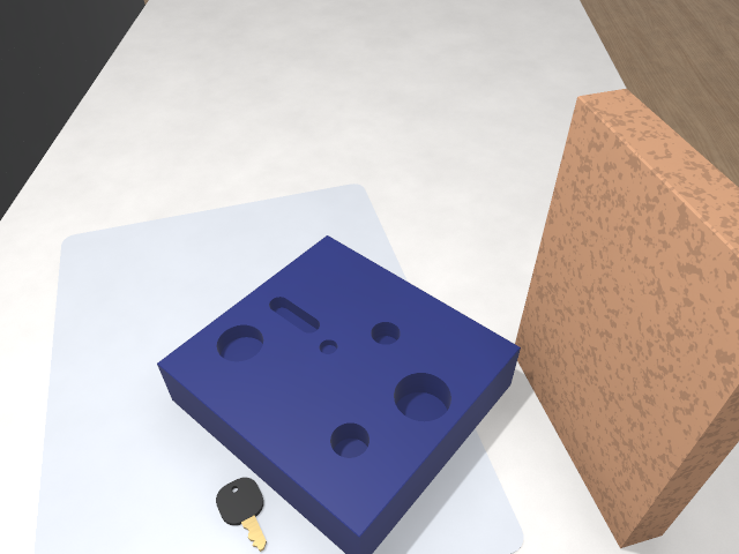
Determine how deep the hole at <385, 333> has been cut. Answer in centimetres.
1.5
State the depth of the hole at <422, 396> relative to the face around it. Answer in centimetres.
2.1
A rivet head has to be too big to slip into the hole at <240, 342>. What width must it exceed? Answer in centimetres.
3.0
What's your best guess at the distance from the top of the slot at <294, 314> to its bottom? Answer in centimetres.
1.1
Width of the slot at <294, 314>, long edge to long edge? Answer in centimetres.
1.3
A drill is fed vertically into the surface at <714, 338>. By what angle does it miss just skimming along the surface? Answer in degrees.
0
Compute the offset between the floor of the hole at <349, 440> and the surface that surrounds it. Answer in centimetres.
1.8
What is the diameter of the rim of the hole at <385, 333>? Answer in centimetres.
1.9
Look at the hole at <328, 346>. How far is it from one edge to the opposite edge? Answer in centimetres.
1.2
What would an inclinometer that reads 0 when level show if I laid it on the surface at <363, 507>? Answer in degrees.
0
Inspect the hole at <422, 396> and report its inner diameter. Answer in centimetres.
3.5
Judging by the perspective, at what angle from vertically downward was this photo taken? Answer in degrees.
44
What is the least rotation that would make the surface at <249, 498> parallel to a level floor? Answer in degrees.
0
